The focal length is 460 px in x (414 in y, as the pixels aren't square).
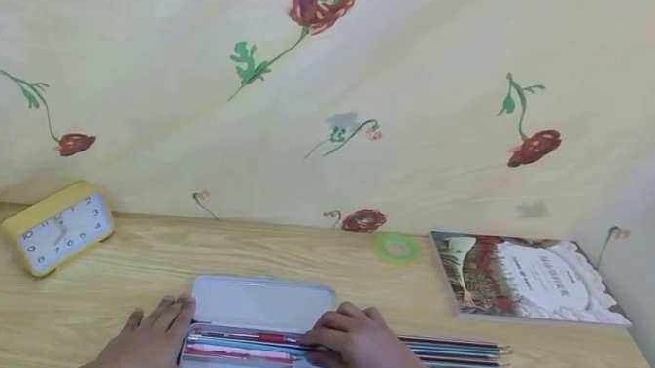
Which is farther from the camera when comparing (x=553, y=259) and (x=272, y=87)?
(x=553, y=259)

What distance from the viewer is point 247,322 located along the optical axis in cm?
58.0

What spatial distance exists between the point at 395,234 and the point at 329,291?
7.26 inches

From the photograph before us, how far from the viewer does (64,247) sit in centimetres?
60.6

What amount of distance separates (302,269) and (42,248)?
37.7 centimetres

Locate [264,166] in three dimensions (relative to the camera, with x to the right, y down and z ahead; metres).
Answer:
(-0.090, -0.028, 0.662)

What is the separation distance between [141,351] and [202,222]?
0.317 metres

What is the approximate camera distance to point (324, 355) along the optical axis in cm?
55.8

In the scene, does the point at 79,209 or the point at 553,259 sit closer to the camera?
the point at 79,209

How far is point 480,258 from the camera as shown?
0.758m

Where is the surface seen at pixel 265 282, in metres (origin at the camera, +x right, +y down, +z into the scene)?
(-0.087, 0.155, 0.644)

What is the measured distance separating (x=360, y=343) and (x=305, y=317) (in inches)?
4.93

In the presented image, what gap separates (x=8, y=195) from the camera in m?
0.673

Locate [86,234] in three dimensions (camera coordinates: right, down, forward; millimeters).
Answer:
(-359, 82, 636)

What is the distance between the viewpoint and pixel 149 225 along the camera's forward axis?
713 millimetres

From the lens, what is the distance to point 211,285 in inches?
24.50

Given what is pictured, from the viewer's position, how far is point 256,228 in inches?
29.40

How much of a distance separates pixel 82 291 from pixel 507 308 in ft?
1.949

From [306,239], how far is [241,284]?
152mm

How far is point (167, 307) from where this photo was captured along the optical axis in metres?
0.575
